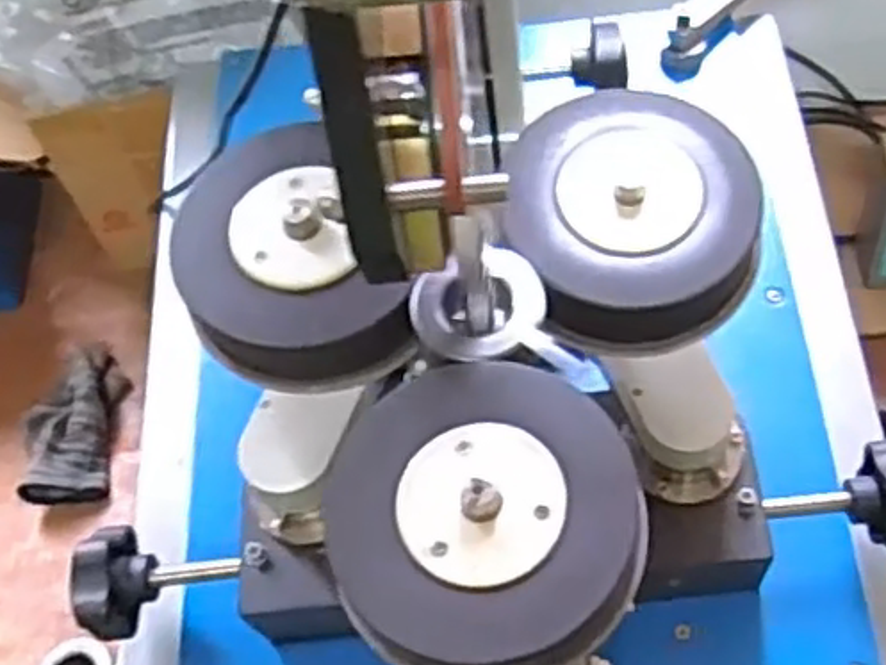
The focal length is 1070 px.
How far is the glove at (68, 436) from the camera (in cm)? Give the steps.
Opposite edges: (89, 346), (55, 507)
True span: about 14.8 cm
Apparent span = sqrt((89 - 55)^2 + (507 - 346)^2) = 165 px
Distance from the camera = focal length * true span / apparent span = 1070 * 14.8 / 165 = 96.0 cm
